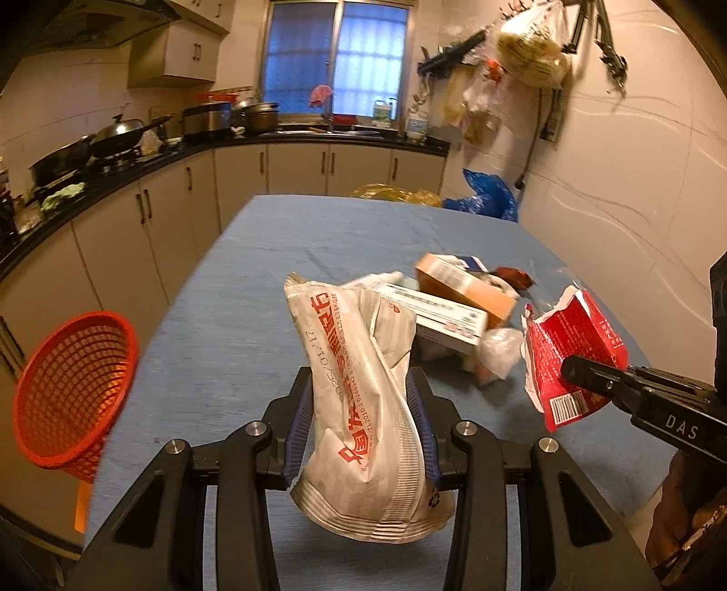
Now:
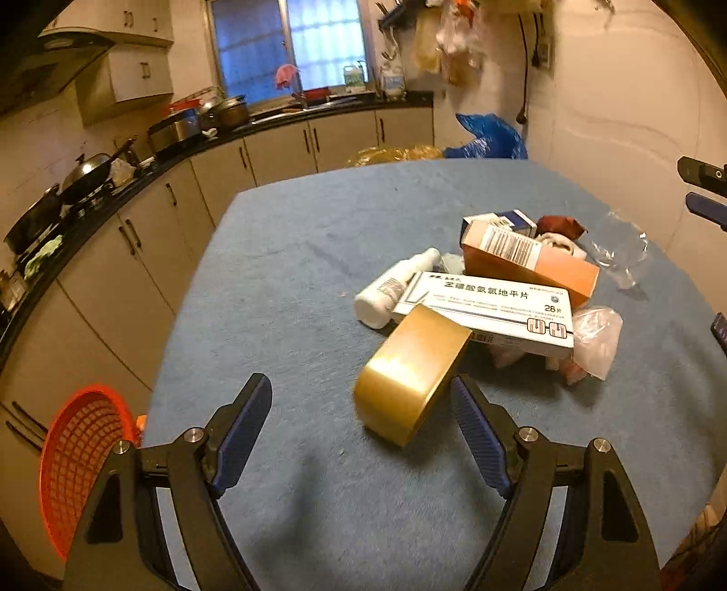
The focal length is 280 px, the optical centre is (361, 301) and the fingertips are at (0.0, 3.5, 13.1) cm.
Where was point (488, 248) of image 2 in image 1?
[433, 274]
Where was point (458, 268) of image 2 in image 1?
[413, 287]
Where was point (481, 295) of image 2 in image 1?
[418, 302]
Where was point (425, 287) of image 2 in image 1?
[380, 291]
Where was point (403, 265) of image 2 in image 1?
[372, 277]
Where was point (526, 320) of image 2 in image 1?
[446, 322]
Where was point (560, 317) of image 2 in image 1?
[472, 326]
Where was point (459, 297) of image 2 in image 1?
[402, 300]
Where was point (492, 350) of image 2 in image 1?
[421, 344]
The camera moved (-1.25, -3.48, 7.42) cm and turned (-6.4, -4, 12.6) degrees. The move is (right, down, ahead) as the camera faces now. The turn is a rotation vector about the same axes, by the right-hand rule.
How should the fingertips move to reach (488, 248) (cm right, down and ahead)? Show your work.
In image 1: (433, 274)
Lens distortion: too large to triangulate
Estimated depth ≈ 17.7 cm
Right of the camera ≈ 8.8 cm
Down from the camera ≈ -3.6 cm
Offset = (right, down, depth) - fingertips = (8.8, -3.6, 17.7) - (0.0, 3.5, 13.1) = (8.8, -7.1, 4.6) cm
Between the fingers? no
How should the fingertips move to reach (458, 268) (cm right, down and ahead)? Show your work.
In image 1: (413, 287)
Lens distortion: too large to triangulate
Estimated depth ≈ 22.6 cm
Right of the camera ≈ 8.2 cm
Down from the camera ≈ -2.8 cm
Offset = (right, down, depth) - fingertips = (8.2, -2.8, 22.6) - (0.0, 3.5, 13.1) = (8.2, -6.3, 9.5) cm
Between the fingers? no
